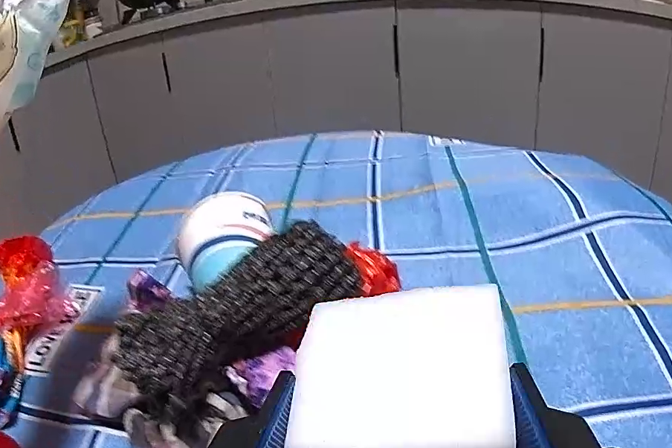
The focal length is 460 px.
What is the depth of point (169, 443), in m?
0.168
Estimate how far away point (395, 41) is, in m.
1.256
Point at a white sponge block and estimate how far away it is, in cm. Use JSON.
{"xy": [404, 377], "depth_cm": 10.9}
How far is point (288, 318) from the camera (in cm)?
19.3
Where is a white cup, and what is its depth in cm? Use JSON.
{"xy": [221, 232], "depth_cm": 25.8}
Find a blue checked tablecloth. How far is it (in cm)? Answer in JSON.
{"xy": [589, 258], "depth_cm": 29.6}
